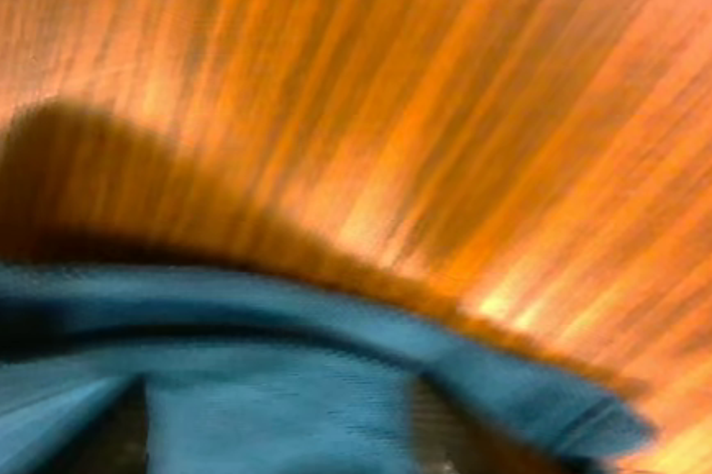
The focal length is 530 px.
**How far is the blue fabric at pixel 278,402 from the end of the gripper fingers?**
It measures 4 millimeters.

